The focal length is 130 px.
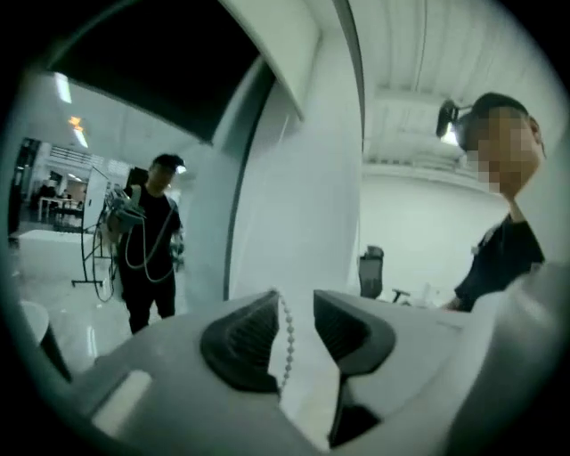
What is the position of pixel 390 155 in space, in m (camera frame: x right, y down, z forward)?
(1.753, -1.231, 1.833)

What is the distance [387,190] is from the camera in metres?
2.05

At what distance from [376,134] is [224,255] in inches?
89.38

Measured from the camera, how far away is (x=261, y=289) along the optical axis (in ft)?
1.15

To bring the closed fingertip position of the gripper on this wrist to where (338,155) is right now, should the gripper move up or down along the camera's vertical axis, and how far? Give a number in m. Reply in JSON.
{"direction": "up", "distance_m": 0.224}

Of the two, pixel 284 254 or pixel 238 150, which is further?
pixel 238 150

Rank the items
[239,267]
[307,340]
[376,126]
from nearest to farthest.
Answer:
[307,340]
[239,267]
[376,126]

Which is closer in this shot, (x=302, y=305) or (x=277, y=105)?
(x=302, y=305)

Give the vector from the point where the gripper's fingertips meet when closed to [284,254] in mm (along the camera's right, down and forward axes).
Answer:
(-20, 16, 217)

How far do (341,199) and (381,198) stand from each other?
94.78 inches

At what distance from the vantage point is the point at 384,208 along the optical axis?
2060mm

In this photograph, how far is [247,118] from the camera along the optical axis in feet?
1.53

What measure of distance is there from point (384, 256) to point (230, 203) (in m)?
2.50

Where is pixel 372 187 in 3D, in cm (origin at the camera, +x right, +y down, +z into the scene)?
(151.7, -70.8, 215.9)

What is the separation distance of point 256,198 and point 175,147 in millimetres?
2909

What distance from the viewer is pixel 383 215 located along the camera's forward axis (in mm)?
2060

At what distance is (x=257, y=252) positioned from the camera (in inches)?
14.22

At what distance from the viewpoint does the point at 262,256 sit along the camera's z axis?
354mm

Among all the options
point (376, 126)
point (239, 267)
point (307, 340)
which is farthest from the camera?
point (376, 126)

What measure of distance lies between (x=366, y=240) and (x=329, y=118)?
7.479 ft

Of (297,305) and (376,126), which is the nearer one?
(297,305)

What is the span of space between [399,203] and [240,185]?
2614 millimetres

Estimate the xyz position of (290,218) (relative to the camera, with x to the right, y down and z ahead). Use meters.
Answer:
(0.004, -0.019, 0.327)

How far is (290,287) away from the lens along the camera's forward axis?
0.32 meters

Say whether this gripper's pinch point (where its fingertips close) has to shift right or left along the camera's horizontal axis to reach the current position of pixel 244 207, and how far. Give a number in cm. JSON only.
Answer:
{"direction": "left", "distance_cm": 14.5}

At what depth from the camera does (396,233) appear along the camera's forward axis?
6.391 feet

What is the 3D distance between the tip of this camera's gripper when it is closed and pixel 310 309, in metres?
0.24
